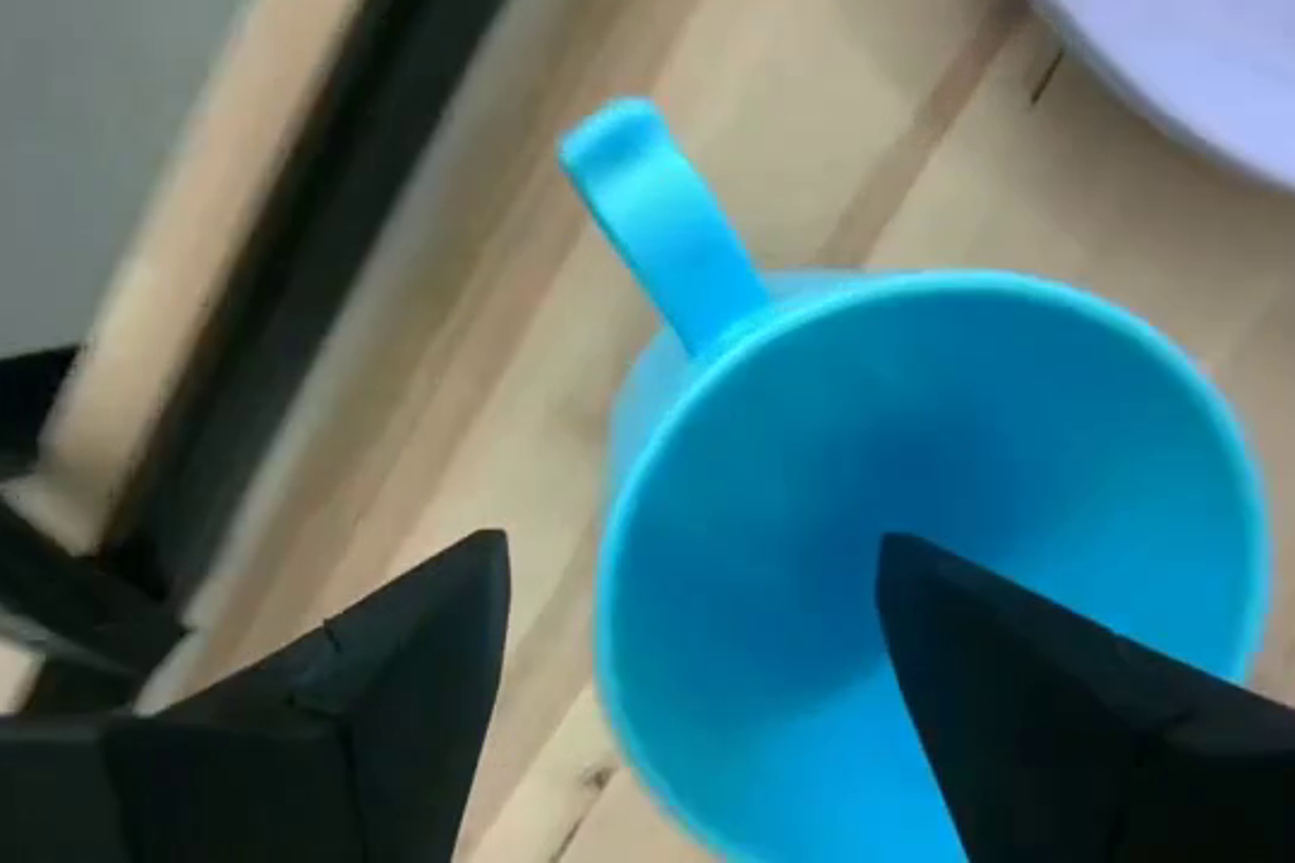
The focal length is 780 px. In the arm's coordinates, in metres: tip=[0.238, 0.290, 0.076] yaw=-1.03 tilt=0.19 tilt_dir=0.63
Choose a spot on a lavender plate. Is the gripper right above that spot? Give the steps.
Lavender plate: at (1255, 97)
Spot straight below the gripper: (686, 469)
Gap right in the image ≈ 0.118 m
Gap up in the image ≈ 0.080 m
Image right, in the arm's axes = (cos(yaw), sin(yaw)) = (cos(-1.03), sin(-1.03)) = (0.515, -0.857)
Image up, in the arm's axes = (-sin(yaw), cos(yaw)) = (0.857, 0.515)
Move = gap right × image right + gap up × image up = 0.118 × (0.515, -0.857) + 0.080 × (0.857, 0.515) = (0.129, -0.060) m
Target = tip + move = (0.238, 0.290) + (0.129, -0.060) = (0.367, 0.230) m
Length of the move = √(0.129² + (-0.060)²) = 0.142 m
Lined up (within 0.02 m)? 0.142 ≥ 0.02, so no
